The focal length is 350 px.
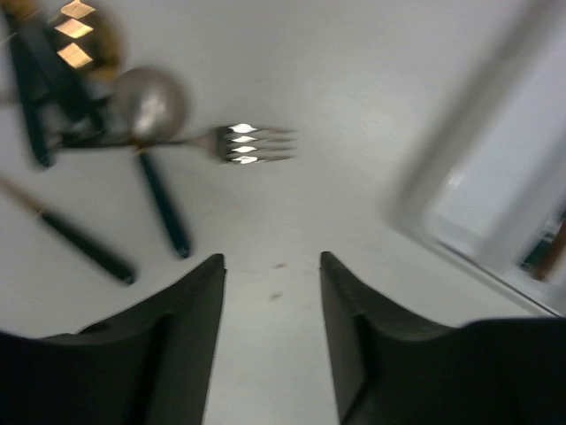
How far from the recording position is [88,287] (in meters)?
0.277

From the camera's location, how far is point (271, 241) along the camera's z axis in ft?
0.900

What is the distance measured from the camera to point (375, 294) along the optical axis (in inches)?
3.79

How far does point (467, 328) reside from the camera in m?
0.035

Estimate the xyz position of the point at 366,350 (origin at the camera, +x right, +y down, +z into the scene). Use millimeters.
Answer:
(15, 25, 64)

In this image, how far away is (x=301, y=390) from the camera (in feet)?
1.014

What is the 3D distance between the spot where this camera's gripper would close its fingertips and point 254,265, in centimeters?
13.2

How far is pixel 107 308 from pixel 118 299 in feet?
0.040

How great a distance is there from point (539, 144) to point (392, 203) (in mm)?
118

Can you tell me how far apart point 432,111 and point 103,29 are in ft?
0.758

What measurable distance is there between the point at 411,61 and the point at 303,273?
6.94 inches

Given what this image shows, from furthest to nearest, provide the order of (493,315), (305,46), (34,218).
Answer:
(493,315) → (34,218) → (305,46)

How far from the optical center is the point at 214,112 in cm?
24.8

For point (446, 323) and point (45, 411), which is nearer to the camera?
point (45, 411)

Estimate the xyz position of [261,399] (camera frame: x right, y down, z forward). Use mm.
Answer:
(-21, 165, 310)

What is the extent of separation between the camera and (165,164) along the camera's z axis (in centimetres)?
25.5

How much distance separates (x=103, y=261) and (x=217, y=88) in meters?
0.157

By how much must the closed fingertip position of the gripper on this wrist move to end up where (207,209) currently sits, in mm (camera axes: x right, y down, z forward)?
(-53, -24, 116)

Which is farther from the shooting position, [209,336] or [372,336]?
[209,336]

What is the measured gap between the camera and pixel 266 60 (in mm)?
242

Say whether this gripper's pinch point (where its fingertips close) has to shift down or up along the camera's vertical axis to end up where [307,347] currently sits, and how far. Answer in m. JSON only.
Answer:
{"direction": "down", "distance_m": 0.094}

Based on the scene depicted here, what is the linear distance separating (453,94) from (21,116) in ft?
0.981

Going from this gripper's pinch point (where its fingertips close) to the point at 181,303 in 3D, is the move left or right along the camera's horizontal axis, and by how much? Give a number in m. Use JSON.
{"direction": "left", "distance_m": 0.022}

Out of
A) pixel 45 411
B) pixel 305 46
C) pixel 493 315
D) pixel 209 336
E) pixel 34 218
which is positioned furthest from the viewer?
pixel 493 315

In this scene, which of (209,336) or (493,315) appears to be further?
(493,315)

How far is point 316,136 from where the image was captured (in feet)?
0.839

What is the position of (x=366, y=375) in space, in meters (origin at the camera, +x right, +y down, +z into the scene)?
(0.015, 0.029, 0.064)
